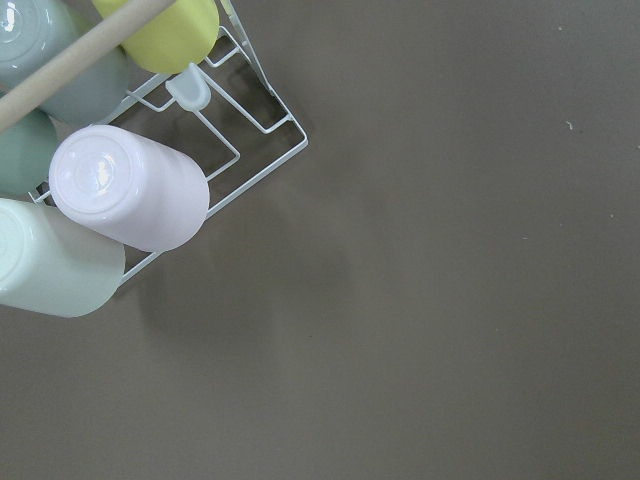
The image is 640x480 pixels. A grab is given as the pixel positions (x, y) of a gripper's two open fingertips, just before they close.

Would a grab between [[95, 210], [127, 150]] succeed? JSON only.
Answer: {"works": false, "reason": "too_narrow"}

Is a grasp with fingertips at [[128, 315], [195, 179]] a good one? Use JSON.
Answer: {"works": false, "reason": "slips"}

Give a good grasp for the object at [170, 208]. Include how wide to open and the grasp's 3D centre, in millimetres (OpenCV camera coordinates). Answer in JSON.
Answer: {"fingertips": [[104, 253], [157, 124]], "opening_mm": 82, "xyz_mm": [-112, -32, 275]}

